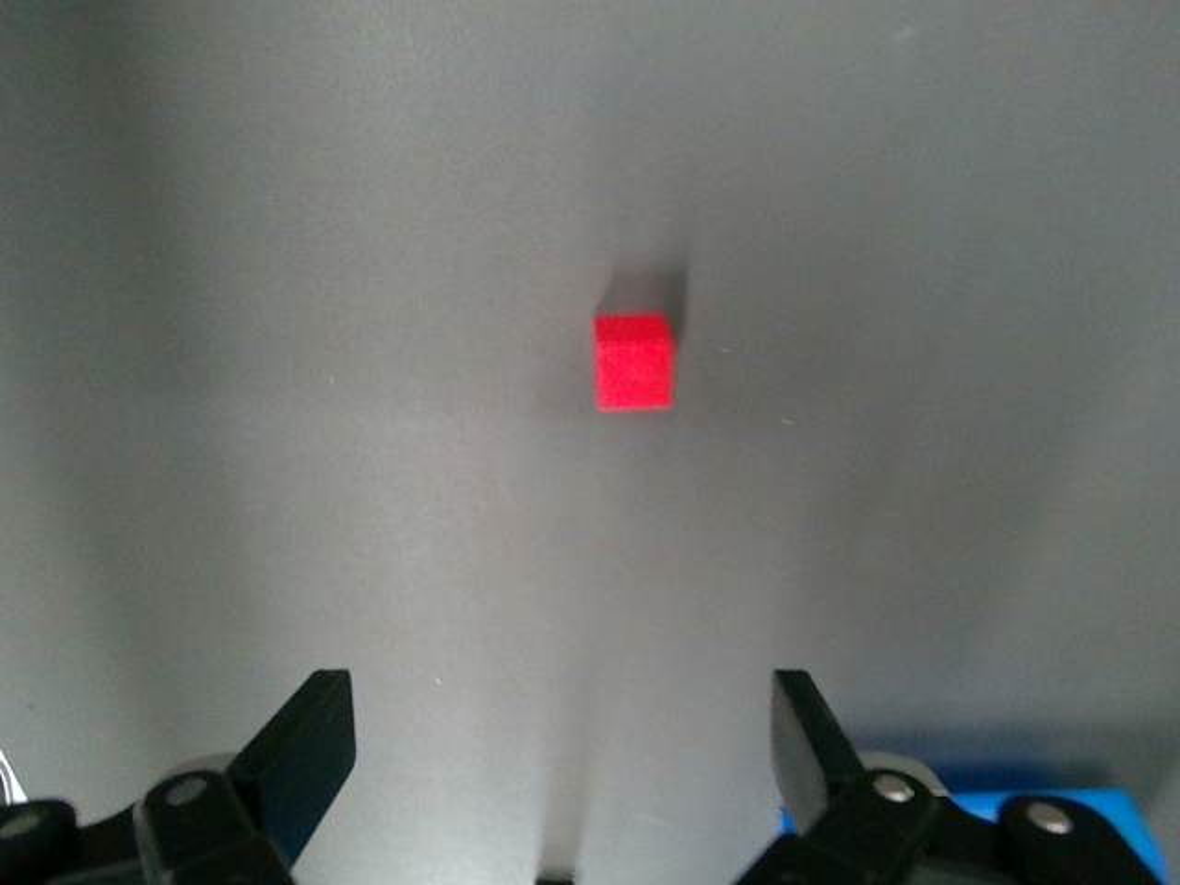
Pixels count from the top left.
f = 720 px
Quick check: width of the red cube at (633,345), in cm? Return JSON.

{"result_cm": 4}

